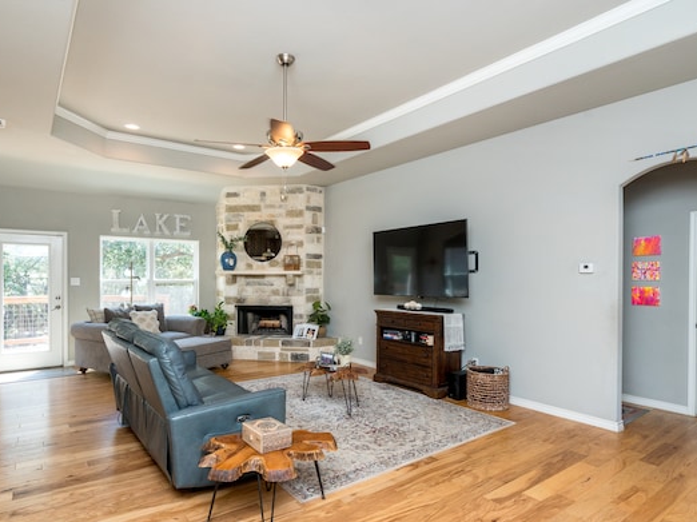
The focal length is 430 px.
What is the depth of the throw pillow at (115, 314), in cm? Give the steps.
Opposite edges: (104, 316), (129, 314)
Real size: about 36.3 cm
Apparent size = sqrt((129 - 104)^2 + (316 - 314)^2) = 25 px
Depth = focal length * real size / apparent size = 430 * 36.3 / 25 = 624.4 cm
